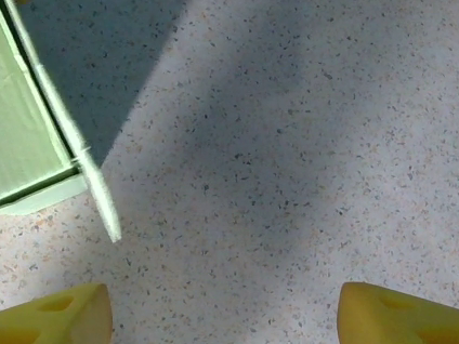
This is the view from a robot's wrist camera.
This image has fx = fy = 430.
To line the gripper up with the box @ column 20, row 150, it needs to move 0.079 meters left.
